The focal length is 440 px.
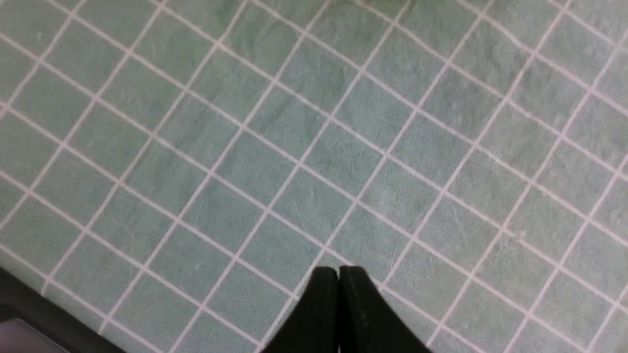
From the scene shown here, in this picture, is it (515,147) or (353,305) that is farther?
(515,147)

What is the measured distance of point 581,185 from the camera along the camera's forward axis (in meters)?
0.32

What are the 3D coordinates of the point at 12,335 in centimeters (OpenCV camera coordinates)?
(-21.5, 10.4, 30.7)

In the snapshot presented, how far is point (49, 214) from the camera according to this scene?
31.6 centimetres

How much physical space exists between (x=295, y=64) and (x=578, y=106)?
204mm

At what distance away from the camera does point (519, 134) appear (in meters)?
0.32

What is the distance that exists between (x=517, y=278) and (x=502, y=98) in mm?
127

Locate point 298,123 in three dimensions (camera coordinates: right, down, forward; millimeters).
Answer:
(-18, -44, 318)

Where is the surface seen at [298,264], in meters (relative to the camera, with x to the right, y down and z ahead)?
(-0.018, 0.056, 0.313)

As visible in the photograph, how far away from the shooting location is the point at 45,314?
31.0 centimetres

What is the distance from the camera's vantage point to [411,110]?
0.32 meters

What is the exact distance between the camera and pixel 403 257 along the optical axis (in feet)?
1.02

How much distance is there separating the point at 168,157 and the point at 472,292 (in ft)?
0.77

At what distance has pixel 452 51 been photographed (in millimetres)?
319

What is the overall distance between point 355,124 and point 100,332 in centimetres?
23.0

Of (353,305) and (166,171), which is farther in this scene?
(166,171)

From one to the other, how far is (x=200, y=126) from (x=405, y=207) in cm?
15.7

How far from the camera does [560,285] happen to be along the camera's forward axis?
312 millimetres

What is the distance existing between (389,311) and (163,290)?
10.22 inches

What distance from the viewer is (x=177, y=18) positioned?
1.057ft

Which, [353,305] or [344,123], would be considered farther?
[344,123]
